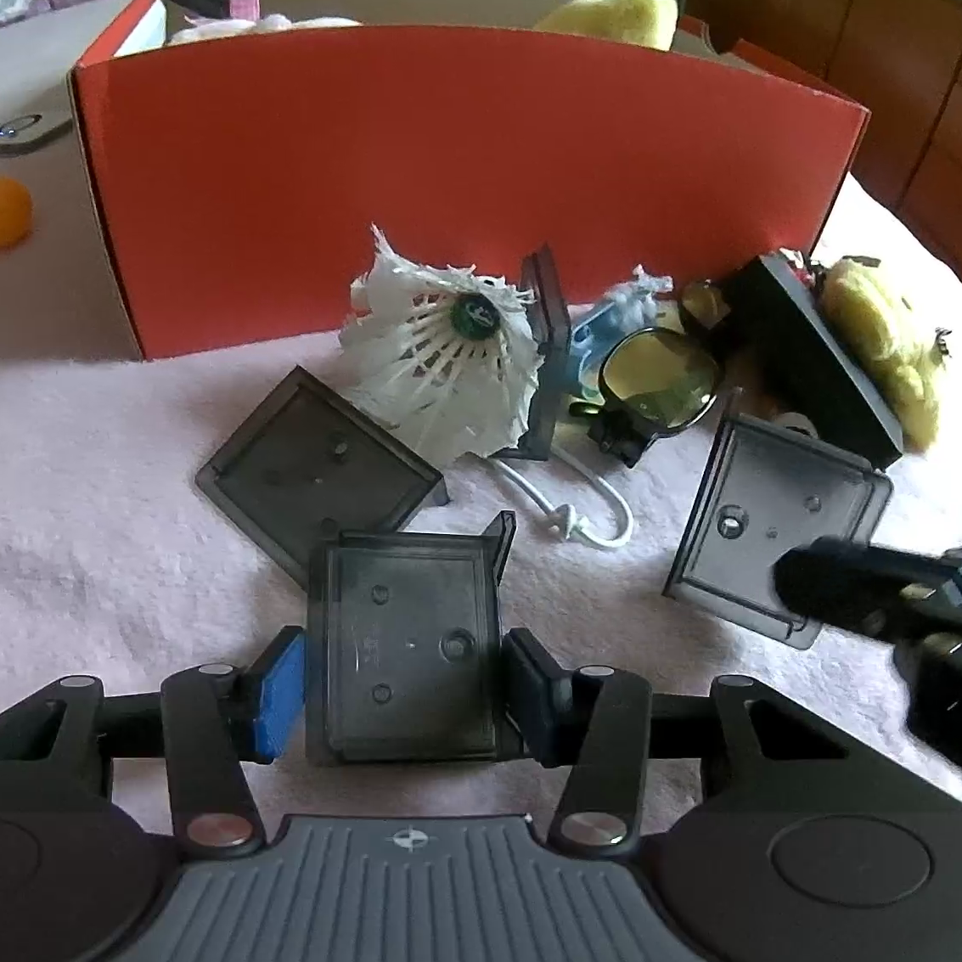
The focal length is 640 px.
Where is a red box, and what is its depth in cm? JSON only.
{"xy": [463, 190], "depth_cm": 20.7}
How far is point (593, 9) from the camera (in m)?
0.200
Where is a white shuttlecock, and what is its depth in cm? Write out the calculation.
Position in the image: (446, 360)
Endpoints: (346, 323), (533, 397)
Span in pixels = √((533 - 346)² + (397 - 323)²) = 201 px
Physical span ≈ 5.9 cm
Distance from the camera = focal length × physical span / span in pixels = 640 × 5.9 / 201 = 18.8 cm
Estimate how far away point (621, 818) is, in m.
0.061
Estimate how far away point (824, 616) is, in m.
0.139
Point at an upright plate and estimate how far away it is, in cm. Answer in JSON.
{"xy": [550, 347], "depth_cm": 17.6}
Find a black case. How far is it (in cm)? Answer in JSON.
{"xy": [819, 360], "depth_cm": 19.9}
